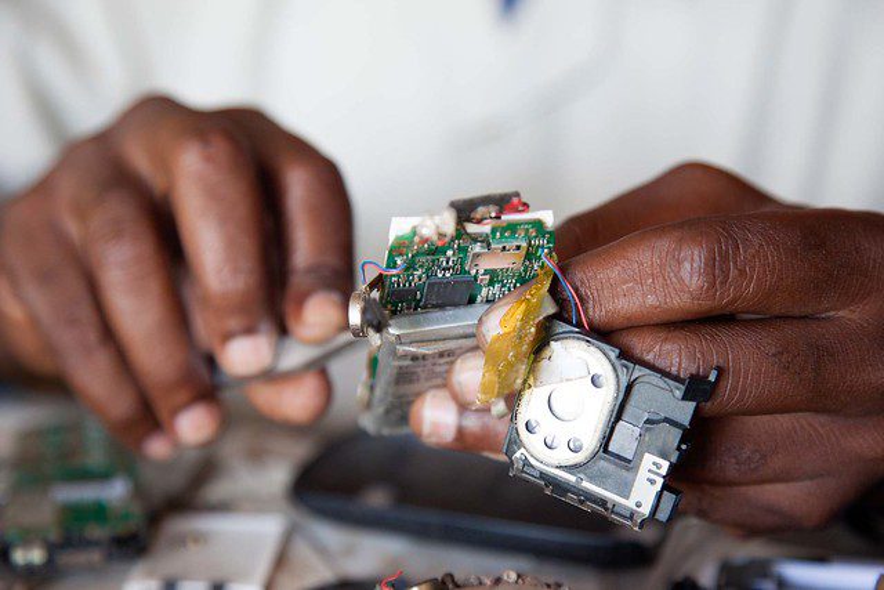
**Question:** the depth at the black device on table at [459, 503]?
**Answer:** 342mm from the camera.

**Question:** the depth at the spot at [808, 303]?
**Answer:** 239mm from the camera.

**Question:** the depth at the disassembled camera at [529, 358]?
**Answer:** 220mm from the camera.

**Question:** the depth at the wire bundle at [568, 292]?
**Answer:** 227mm from the camera.

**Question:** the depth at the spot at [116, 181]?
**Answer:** 344mm from the camera.

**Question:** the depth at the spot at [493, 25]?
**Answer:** 418mm from the camera.

